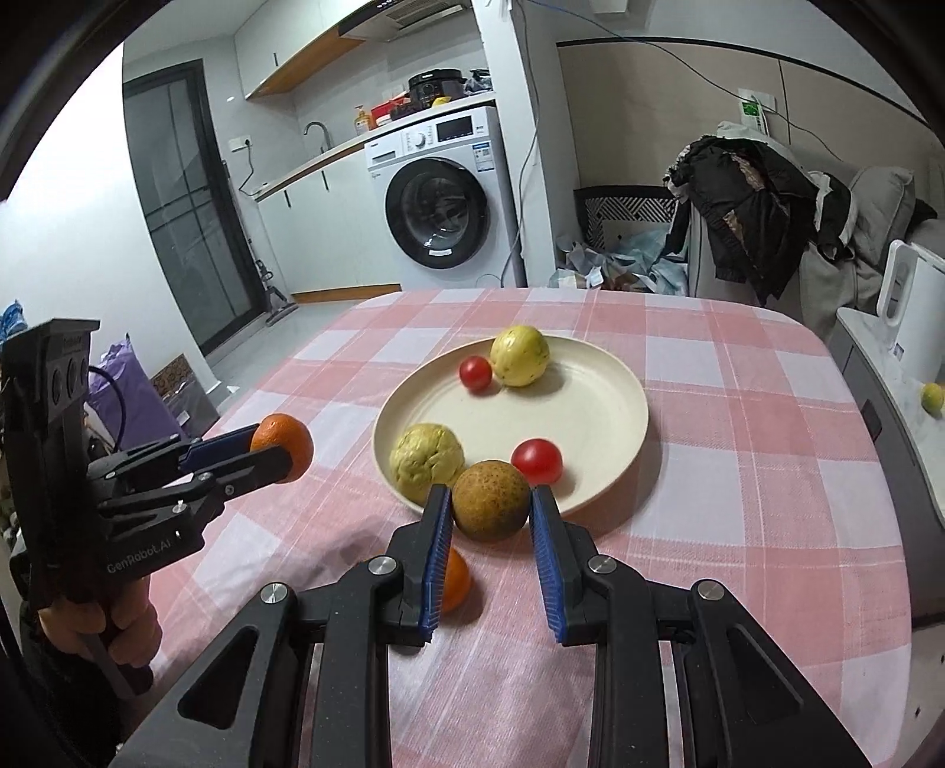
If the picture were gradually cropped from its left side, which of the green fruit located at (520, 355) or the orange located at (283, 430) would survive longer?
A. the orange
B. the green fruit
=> B
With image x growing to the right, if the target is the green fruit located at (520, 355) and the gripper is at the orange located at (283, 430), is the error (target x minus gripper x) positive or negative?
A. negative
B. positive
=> B
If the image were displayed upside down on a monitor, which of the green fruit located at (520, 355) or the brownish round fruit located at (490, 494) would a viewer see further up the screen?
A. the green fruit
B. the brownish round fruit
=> B
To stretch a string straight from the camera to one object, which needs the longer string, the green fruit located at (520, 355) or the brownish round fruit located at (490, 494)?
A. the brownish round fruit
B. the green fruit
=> B
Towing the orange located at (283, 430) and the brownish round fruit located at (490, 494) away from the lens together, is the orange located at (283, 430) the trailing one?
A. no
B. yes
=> A
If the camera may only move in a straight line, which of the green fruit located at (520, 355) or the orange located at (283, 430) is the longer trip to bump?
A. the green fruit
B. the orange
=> A
